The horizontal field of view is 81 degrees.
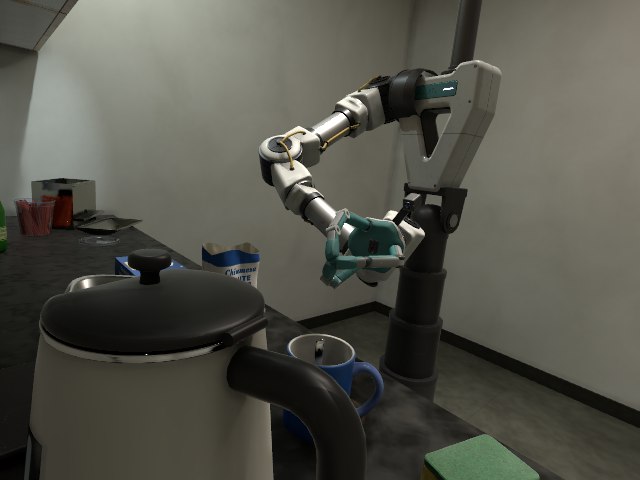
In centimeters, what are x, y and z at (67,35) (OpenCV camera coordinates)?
(-98.7, -79.9, 146.7)

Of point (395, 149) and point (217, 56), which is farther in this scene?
point (395, 149)

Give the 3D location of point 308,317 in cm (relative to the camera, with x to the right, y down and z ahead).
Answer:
(-8.2, 55.4, 268.5)

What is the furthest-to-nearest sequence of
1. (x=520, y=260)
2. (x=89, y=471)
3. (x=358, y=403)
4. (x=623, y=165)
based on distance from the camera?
(x=520, y=260)
(x=623, y=165)
(x=358, y=403)
(x=89, y=471)

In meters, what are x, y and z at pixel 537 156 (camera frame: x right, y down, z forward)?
(1.277, -0.490, 2.204)

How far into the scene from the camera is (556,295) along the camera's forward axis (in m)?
2.173

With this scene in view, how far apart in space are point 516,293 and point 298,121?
1715 millimetres

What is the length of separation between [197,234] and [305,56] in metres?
1.217

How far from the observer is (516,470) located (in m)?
0.364

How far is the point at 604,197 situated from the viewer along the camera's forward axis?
1.979 metres

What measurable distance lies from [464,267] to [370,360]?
912mm

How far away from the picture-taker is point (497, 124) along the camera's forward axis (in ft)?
7.750

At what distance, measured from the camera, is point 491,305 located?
96.70 inches

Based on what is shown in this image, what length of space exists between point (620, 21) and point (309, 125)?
1686 millimetres

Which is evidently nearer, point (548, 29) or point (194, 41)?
point (194, 41)

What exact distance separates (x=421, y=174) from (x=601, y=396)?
1.962 m

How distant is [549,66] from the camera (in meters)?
2.132

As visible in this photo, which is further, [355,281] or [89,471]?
[355,281]

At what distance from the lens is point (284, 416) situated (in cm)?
43.4

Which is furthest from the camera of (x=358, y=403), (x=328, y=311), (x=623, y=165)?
(x=328, y=311)

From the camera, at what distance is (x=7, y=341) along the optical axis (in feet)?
1.852

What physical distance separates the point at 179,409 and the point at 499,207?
2.531 metres

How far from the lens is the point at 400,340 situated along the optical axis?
0.984 m
